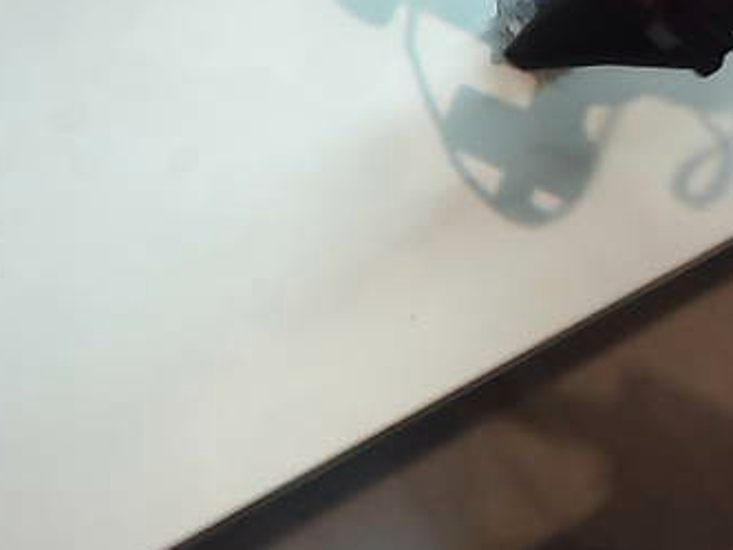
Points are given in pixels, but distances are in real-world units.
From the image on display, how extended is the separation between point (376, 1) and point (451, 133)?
68 mm

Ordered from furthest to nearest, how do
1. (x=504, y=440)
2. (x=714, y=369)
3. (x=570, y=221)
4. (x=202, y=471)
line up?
(x=714, y=369), (x=504, y=440), (x=570, y=221), (x=202, y=471)

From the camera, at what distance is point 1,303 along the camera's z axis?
0.346 m

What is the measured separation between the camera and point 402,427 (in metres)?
0.355

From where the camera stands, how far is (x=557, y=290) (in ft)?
1.262

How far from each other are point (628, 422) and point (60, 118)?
0.929 metres

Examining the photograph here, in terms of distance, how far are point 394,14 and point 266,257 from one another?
4.95 inches

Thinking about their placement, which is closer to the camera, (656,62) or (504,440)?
(656,62)

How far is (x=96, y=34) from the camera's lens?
0.392 metres

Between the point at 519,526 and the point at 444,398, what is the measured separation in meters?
0.786

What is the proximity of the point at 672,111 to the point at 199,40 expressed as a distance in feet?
0.660

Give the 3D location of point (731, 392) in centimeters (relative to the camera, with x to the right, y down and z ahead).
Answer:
(44.7, 14.3, 121.0)

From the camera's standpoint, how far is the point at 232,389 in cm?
34.8

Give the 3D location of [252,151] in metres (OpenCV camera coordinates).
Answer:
(-0.043, -0.047, 0.385)

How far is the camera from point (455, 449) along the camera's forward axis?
3.683ft

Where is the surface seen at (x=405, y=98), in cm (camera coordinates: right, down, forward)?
(1.6, -7.2, 40.7)

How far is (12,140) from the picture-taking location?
369 millimetres

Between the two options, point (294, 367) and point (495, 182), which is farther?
point (495, 182)

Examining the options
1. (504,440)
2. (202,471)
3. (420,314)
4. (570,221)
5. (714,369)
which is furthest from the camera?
(714,369)

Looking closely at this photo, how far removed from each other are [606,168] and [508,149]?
42 mm

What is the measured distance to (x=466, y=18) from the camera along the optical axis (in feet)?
1.401

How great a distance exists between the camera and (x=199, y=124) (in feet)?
1.263

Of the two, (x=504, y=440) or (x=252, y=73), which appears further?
(x=504, y=440)
